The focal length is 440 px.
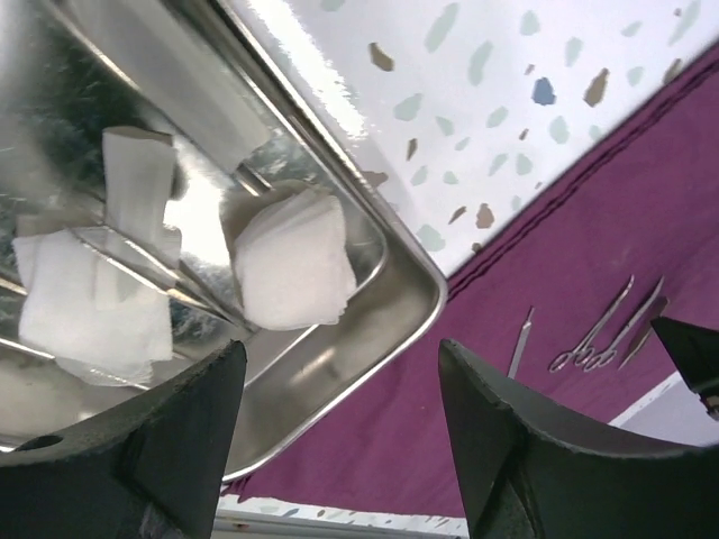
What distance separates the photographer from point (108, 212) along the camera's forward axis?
151mm

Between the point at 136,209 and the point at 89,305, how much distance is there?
44mm

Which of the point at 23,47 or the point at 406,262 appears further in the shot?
the point at 406,262

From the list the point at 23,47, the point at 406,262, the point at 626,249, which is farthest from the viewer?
the point at 626,249

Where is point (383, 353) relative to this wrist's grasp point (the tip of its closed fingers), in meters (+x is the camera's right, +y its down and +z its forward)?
(0.017, 0.016, 0.074)

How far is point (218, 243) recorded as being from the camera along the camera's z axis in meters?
0.185

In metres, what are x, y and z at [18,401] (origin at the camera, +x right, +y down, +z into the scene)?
(-0.137, 0.050, 0.170)

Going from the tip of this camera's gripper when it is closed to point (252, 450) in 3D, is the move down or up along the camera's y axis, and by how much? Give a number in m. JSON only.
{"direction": "down", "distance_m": 0.068}

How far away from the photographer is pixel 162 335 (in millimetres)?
191

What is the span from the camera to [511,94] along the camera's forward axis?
0.209 m

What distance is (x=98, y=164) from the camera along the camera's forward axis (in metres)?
0.147

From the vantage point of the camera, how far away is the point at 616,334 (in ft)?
1.538

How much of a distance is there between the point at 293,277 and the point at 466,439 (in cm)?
11.3

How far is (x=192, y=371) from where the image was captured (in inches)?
4.46

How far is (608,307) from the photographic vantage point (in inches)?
16.28

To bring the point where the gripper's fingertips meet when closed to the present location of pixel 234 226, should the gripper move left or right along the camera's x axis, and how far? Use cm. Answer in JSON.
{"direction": "left", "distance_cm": 4.8}

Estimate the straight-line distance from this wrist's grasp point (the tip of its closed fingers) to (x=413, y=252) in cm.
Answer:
5.5

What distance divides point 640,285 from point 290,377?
355mm

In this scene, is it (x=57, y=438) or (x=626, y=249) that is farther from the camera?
(x=626, y=249)

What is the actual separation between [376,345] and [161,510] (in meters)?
0.150

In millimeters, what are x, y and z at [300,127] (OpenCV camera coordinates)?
(-26, -57, 171)

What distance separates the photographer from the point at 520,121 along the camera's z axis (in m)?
0.222

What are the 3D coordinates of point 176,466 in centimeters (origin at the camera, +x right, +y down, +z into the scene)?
(-4.0, 4.1, 9.2)

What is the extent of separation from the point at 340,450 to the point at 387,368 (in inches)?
3.72

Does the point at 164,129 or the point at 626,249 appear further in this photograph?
the point at 626,249

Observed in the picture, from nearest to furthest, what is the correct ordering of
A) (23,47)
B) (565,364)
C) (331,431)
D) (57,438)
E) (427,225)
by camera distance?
(57,438)
(23,47)
(427,225)
(331,431)
(565,364)

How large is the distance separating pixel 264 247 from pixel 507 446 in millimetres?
128
